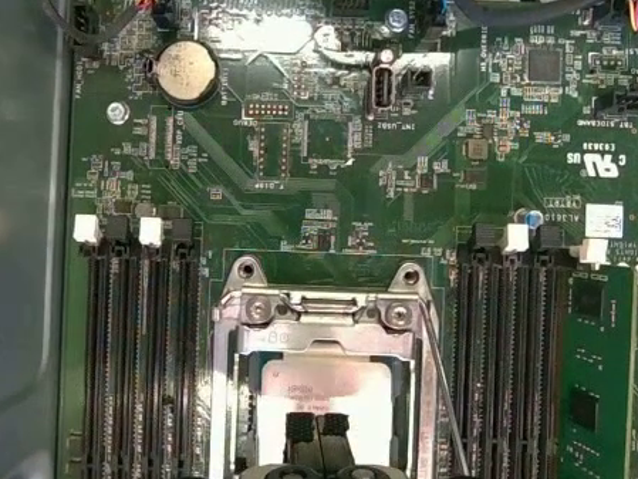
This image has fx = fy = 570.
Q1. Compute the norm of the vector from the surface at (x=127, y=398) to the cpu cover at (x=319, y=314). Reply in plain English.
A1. It's about 71 mm.

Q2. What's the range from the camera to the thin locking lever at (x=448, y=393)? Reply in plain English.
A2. It's 194 mm away.

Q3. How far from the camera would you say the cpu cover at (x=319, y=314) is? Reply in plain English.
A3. Estimated at 187 mm.

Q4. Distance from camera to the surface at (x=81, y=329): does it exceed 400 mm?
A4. no

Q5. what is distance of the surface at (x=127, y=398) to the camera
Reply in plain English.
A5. About 188 mm from the camera.

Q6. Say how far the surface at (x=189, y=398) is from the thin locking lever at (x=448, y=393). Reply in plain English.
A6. Just about 87 mm.

